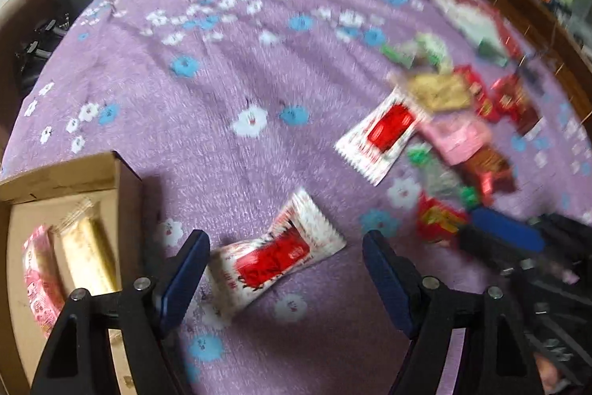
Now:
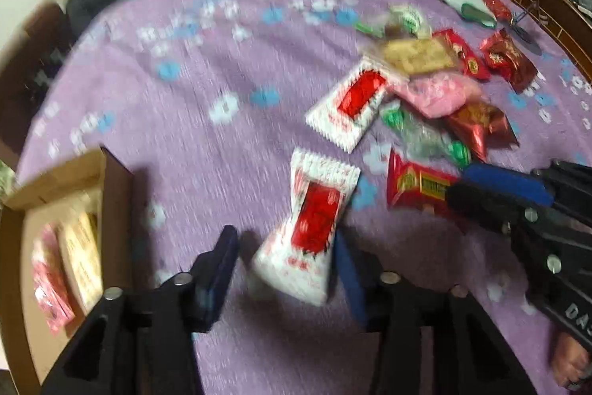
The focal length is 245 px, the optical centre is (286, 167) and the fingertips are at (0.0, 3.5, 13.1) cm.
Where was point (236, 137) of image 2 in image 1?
[264, 155]
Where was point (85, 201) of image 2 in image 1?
[86, 206]
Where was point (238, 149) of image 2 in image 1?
[266, 169]
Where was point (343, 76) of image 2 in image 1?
[374, 106]
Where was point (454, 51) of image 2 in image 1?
[471, 91]
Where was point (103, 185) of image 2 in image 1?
[117, 196]
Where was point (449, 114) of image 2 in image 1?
[466, 159]
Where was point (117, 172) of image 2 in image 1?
[128, 180]
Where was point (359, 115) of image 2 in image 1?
[387, 149]
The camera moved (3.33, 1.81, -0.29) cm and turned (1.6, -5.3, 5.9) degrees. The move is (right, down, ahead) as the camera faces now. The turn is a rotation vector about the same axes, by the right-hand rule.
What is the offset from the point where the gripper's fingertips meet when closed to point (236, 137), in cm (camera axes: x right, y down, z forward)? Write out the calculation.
In image 1: (264, 155)
Lens distortion: small
With the camera's turn undone = (264, 155) rotated by (-1.6, 5.3, -5.9) degrees = (286, 163)
Parallax in x = 286 − 236 = 50 px
Pixels from centre = 286 − 286 = 0 px
Depth = (focal length × move right − pixels from centre × move ahead) ÷ parallax = (245 × 3.33 − 0 × (-0.29)) ÷ 50 = (815.85 − 0) ÷ 50 = 815.85 ÷ 50 = 16.3 cm
Right of the camera = (x − centre x) × depth ÷ focal length = (236 − 286) × 16.3 ÷ 245 = -3.3 cm
Down from the camera = (y − centre y) × depth ÷ focal length = (137 − 167) × 16.3 ÷ 245 = -2.0 cm
From the fingertips = (right, down, depth) − fingertips = (-3.3, -2.0, 16.3) − (0.0, 3.5, 13.1) = (-3.3, -5.5, 3.2) cm
Would closing now pinch that exact spot? no
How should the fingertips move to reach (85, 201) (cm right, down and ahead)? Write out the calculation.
In image 1: (86, 206)
Lens distortion: too large to triangulate
Depth by eye ≈ 14.8 cm
Right of the camera ≈ -16.4 cm
Down from the camera ≈ 2.8 cm
From the fingertips = (right, down, depth) − fingertips = (-16.4, 2.8, 14.8) − (0.0, 3.5, 13.1) = (-16.4, -0.7, 1.7) cm
Would closing now pinch that exact spot? no
